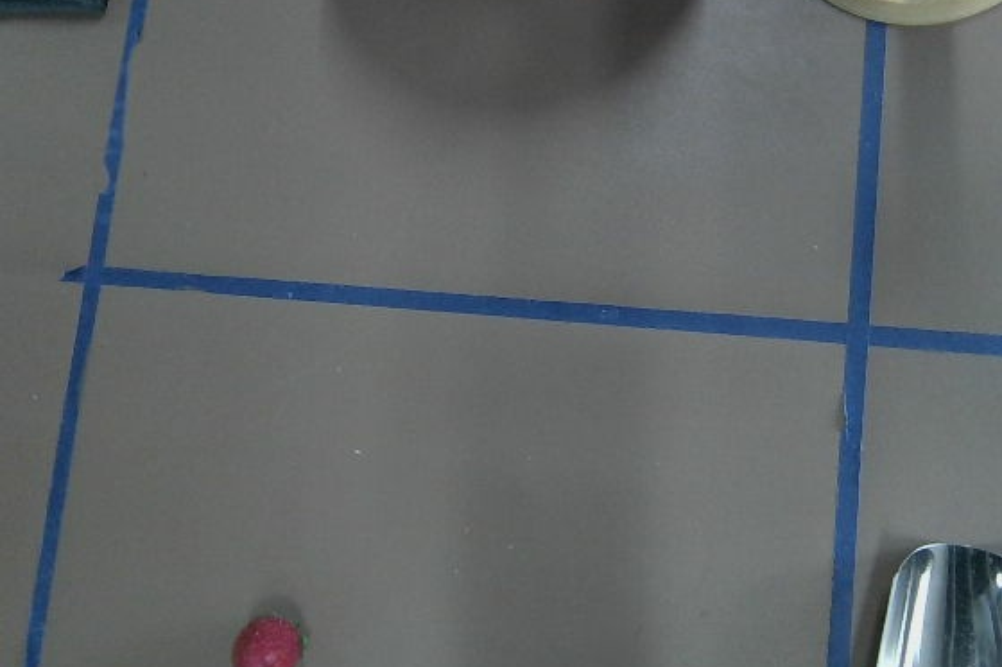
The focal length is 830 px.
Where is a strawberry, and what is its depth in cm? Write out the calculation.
Location: (269, 646)
Edge pixels: (238, 636), (295, 664)
Size in pixels = sqrt((295 - 238)^2 + (664 - 636)^2) = 64 px
Real size: about 2.9 cm
Distance from the camera = focal length * real size / size in pixels = 830 * 2.9 / 64 = 37.6 cm
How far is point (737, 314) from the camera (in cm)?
40.4
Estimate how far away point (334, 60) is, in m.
0.445
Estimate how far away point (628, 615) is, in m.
0.393
